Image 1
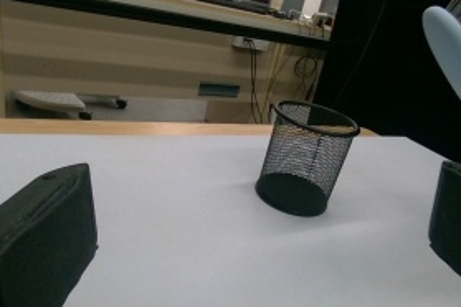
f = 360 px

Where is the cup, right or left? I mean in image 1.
Right
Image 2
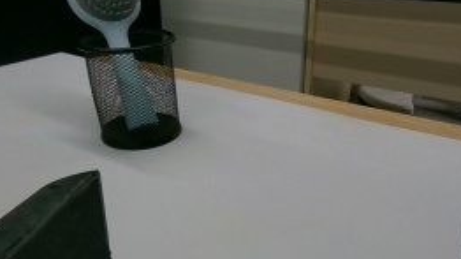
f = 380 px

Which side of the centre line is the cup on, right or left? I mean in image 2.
Left
